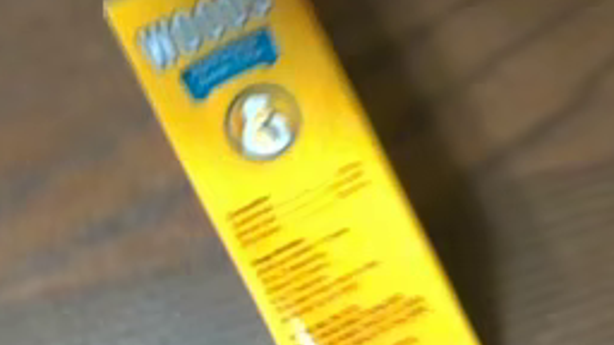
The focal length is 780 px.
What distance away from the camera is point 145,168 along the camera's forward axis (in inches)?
9.10

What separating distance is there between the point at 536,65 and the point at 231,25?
0.328 feet

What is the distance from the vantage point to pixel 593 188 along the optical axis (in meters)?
0.225

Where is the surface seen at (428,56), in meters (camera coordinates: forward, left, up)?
(0.225, -0.035, 0.034)

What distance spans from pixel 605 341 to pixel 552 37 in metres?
0.090

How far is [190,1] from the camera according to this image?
16.9 cm

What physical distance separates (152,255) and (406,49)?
0.316 feet

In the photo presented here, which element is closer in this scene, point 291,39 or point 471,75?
point 291,39

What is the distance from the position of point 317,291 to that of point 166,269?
7.5 centimetres

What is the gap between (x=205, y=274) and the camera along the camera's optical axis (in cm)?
23.2

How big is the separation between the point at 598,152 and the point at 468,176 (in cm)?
3.8

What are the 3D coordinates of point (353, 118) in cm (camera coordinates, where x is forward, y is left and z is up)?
(16.8, -1.0, 1.2)

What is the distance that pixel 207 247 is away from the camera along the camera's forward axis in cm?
23.1

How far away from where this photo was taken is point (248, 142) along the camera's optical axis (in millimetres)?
170

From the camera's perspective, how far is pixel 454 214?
8.95 inches

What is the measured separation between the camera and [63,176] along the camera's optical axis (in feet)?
0.763

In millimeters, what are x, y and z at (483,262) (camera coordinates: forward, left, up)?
(228, -51, -26)

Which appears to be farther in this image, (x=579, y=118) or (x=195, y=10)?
(x=579, y=118)

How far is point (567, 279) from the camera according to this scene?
0.744 feet

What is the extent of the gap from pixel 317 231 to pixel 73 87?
0.332ft
